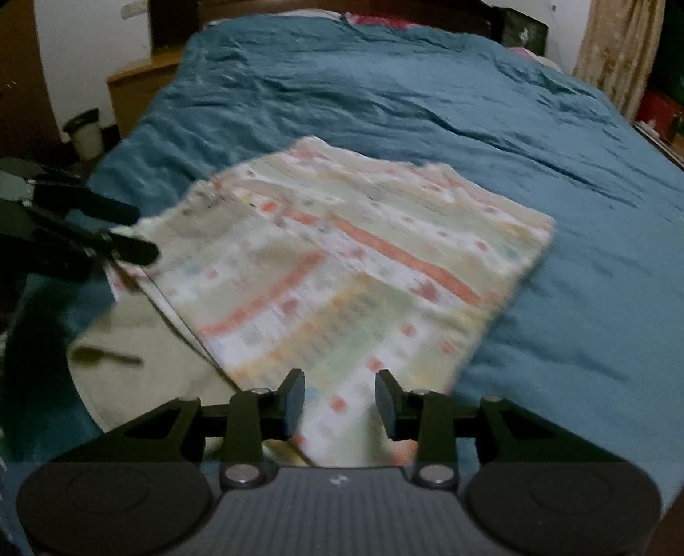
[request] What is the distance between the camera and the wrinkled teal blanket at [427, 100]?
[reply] 60.9 centimetres
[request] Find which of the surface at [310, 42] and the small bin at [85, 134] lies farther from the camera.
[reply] the small bin at [85, 134]
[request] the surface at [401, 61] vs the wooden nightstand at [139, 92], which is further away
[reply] the wooden nightstand at [139, 92]
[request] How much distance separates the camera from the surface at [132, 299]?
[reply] 20.0 centimetres
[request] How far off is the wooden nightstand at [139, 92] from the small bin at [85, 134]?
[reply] 53.6 centimetres
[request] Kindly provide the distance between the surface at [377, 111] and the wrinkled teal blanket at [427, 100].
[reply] 16.7 centimetres
